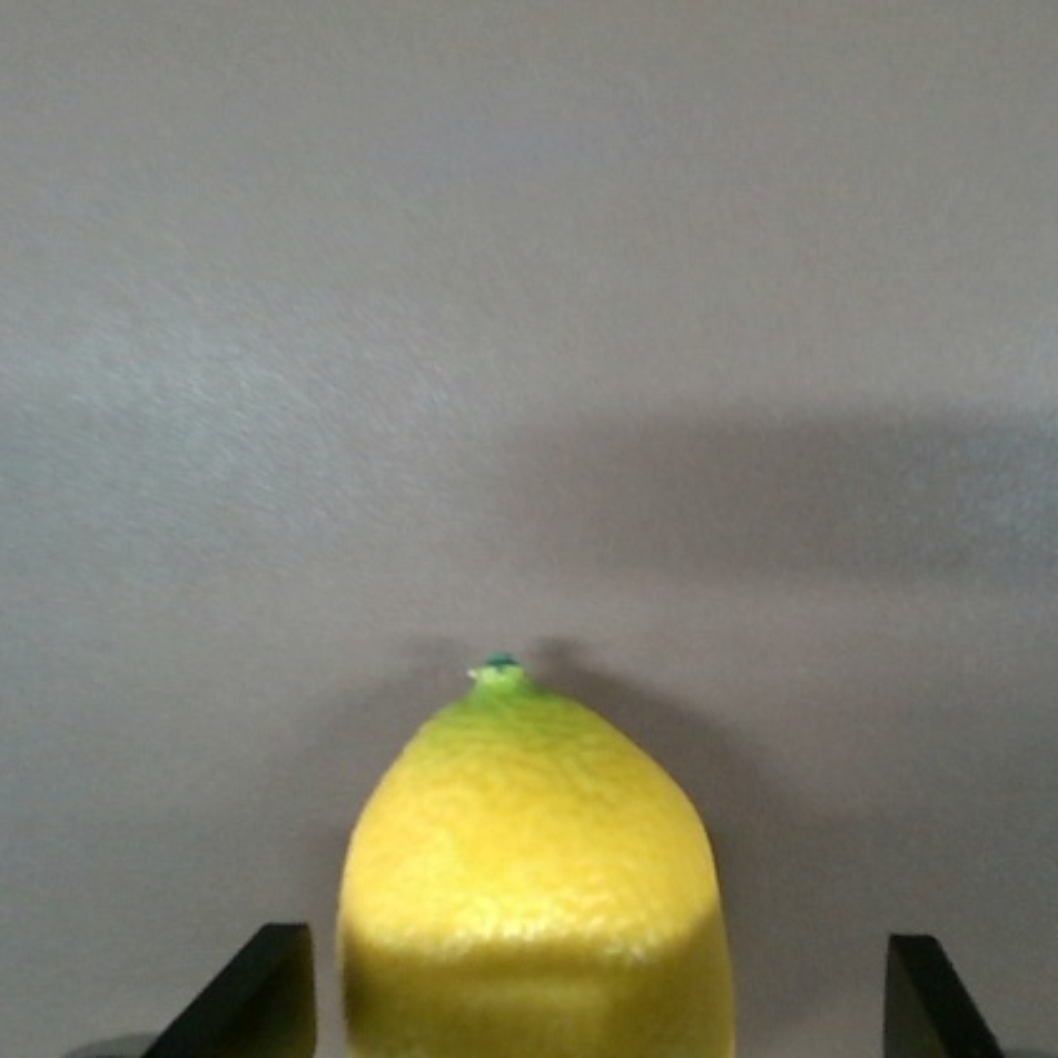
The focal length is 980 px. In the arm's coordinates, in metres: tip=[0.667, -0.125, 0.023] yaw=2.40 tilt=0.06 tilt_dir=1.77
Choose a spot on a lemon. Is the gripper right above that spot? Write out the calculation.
Lemon: at (535, 938)
Going straight down, the gripper lands at: (601, 979)
Gap right in the image ≈ -0.008 m
Gap up in the image ≈ 0.022 m
Image right, in the arm's axes = (cos(yaw), sin(yaw)) = (cos(2.40), sin(2.40)) = (-0.737, 0.675)
Image up, in the arm's axes = (-sin(yaw), cos(yaw)) = (-0.675, -0.737)
Move = gap right · image right + gap up · image up = -0.008 · (-0.737, 0.675) + 0.022 · (-0.675, -0.737) = (-0.009, -0.022) m
Target = tip + move = (0.667, -0.125) + (-0.009, -0.022) = (0.658, -0.147) m
Length of the move = √((-0.009)² + (-0.022)²) = 0.024 m
Lined up (within 0.02 m)? 0.024 ≥ 0.02, so no
